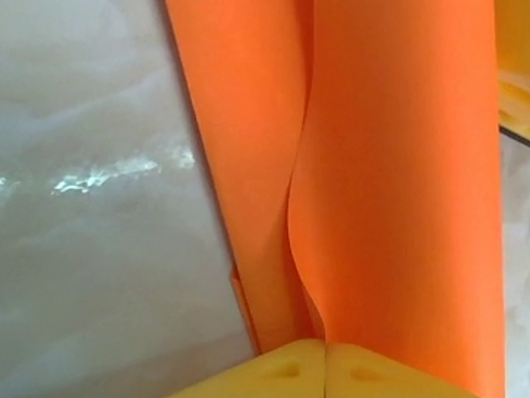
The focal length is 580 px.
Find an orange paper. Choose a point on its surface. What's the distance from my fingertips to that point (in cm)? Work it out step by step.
Where the fingertips would meet: at (326, 371), depth ≈ 9.4 cm
Orange paper: at (355, 104), depth ≈ 8.6 cm
Forward = object depth - fingertip depth = 8.6 - 9.4 = -0.8 cm
Right of the fingertips ≈ 0.4 cm
Down from the fingertips ≈ -4.3 cm
Straight-line distance = √(forward² + right² + down²) = √((-0.8)² + 0.4² + (-4.3)²) = 4.4 cm
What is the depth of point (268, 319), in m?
0.09
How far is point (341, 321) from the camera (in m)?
0.10
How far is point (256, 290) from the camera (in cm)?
9.3
